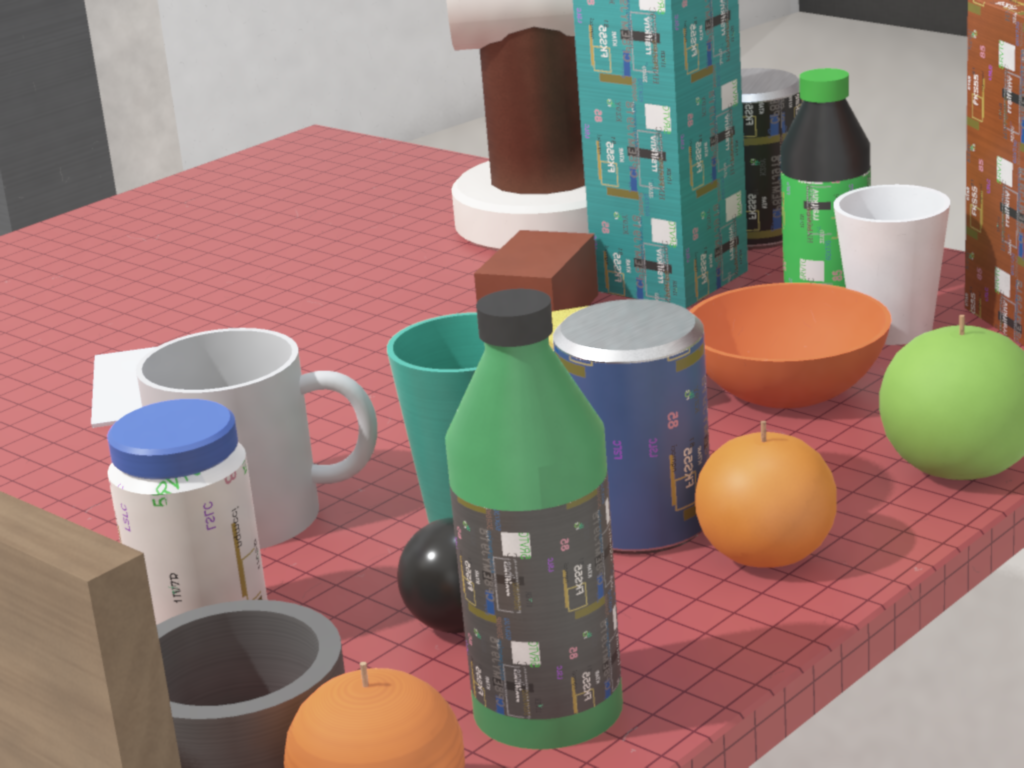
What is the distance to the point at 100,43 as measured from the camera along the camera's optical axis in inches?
89.28

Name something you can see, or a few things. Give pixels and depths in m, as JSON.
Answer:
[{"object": "bowl", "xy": [791, 335], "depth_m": 1.194}, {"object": "cup", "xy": [895, 251], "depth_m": 1.177}]

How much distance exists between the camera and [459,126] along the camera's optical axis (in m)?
4.060

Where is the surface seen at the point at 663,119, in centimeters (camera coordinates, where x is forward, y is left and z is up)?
(124.3, -9.4, 16.4)

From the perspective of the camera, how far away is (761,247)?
54.17 inches

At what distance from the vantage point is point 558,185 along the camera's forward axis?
1413 mm

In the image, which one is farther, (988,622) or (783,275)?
(988,622)

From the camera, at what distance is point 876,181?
139.15 inches

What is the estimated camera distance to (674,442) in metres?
0.971

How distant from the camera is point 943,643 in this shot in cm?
212.7

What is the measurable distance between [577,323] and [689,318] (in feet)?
0.180

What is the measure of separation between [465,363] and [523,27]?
0.396 m

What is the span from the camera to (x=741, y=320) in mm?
1193

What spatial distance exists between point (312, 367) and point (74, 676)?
67.0 cm

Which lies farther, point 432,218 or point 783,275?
point 432,218

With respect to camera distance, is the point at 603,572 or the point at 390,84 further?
the point at 390,84

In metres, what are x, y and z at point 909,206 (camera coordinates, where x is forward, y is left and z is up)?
(1.225, -0.243, 0.108)

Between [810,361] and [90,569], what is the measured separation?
0.598 m
